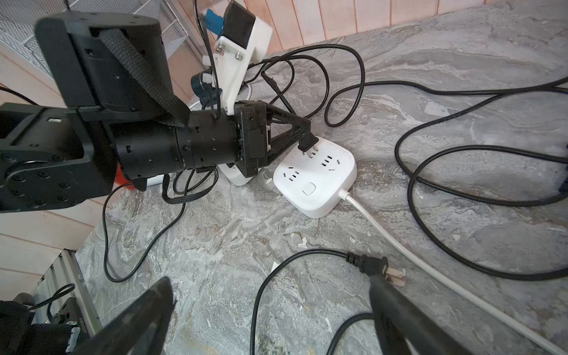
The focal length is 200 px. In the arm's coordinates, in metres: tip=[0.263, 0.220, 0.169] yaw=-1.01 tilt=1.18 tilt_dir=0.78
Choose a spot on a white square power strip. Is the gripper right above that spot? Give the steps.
White square power strip: at (312, 174)
Going straight down, the gripper lands at: (343, 316)
Error right in the picture ~ -0.004 m
Error up in the picture ~ 0.150 m
Picture right, in the arm's axes = (cos(yaw), sin(yaw)) = (cos(-1.01), sin(-1.01)) = (0.532, -0.847)
Picture up, in the arm's axes = (-sin(yaw), cos(yaw)) = (0.847, 0.532)
Move = error right * picture right + error up * picture up = -0.004 * (0.532, -0.847) + 0.150 * (0.847, 0.532) = (0.125, 0.083) m
Target = tip + move = (0.263, 0.220) + (0.125, 0.083) = (0.388, 0.303) m
Distance to move = sqrt(0.125**2 + 0.083**2) = 0.150 m
Lined up (within 0.02 m)? 0.150 >= 0.02, so no
